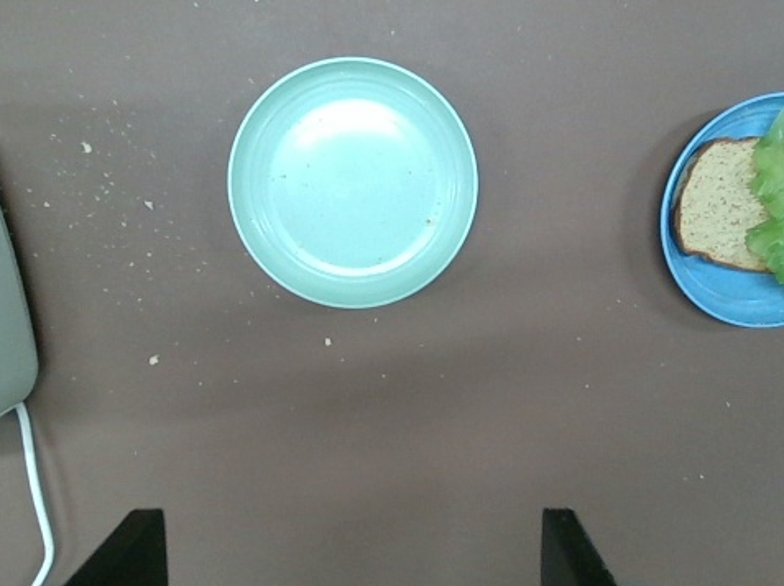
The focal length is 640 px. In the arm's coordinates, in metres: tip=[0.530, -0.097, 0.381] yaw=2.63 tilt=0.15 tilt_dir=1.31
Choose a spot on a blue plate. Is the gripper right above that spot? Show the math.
Blue plate: at (352, 179)
Spot straight below the gripper: (367, 251)
Offset right in the picture ~ -0.011 m
Offset up in the picture ~ 0.060 m
Picture right, in the arm's axes = (cos(yaw), sin(yaw)) = (cos(2.63), sin(2.63)) = (-0.872, 0.490)
Picture up, in the arm's axes = (-sin(yaw), cos(yaw)) = (-0.490, -0.872)
Move = offset right * picture right + offset up * picture up = -0.011 * (-0.872, 0.490) + 0.060 * (-0.490, -0.872) = (-0.020, -0.058) m
New position = tip + move = (0.530, -0.097) + (-0.020, -0.058) = (0.510, -0.155) m
Distance to move = sqrt((-0.020)**2 + (-0.058)**2) = 0.061 m
Lined up (within 0.02 m)? 0.061 >= 0.02, so no
